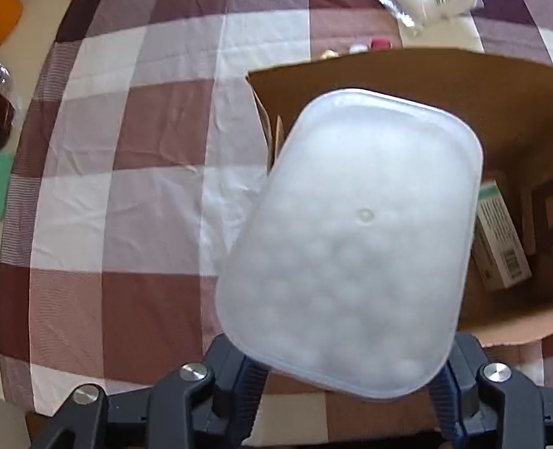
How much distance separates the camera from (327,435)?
0.292 metres

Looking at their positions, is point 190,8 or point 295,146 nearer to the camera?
point 295,146

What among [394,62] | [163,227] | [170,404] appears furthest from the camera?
[163,227]

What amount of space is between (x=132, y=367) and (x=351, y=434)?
0.201 metres

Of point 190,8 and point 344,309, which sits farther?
point 190,8

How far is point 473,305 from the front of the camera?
0.888 feet

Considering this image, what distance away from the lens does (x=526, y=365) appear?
271mm

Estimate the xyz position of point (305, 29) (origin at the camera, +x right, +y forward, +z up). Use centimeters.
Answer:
(2.7, 38.5, 22.1)

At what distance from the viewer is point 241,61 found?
379 mm

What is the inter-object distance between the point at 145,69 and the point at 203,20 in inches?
3.60

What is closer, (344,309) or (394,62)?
(344,309)

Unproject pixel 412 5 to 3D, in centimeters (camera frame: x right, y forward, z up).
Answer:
(15.2, 36.4, 25.8)

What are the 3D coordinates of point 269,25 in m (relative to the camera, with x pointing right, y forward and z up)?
(-0.016, 0.390, 0.227)

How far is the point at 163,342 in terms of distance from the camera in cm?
30.9

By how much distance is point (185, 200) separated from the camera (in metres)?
0.344

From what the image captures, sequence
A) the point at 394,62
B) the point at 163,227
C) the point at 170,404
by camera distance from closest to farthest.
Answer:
the point at 170,404 → the point at 394,62 → the point at 163,227

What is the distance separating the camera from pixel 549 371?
0.266m

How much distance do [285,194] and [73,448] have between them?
7.5 cm

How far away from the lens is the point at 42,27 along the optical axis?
0.439 metres

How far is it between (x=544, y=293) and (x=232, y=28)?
0.419 m

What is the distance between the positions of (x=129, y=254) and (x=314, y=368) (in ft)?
0.989

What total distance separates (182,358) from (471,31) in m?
0.475

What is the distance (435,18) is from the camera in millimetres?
360
